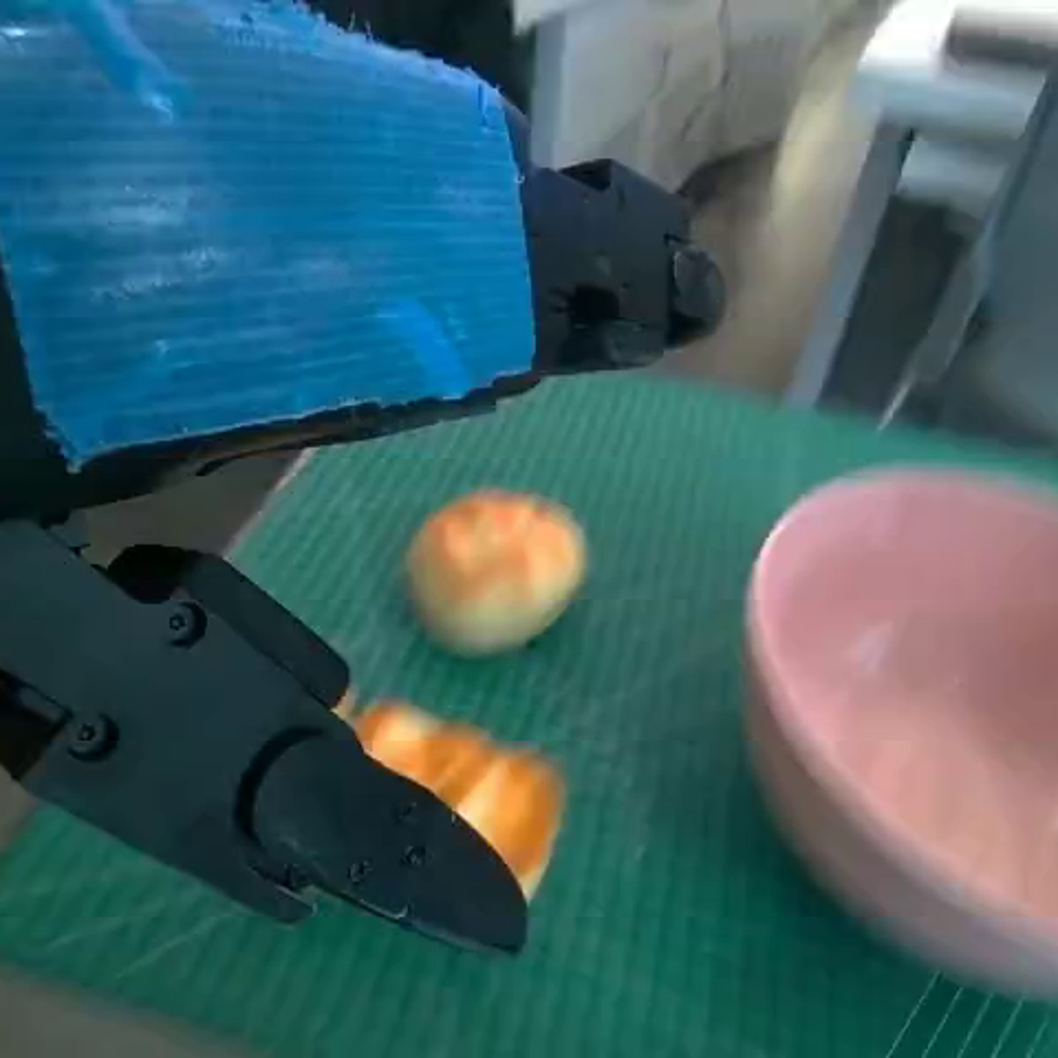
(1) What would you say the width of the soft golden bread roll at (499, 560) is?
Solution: 3.1 in
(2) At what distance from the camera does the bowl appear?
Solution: 14.4 in
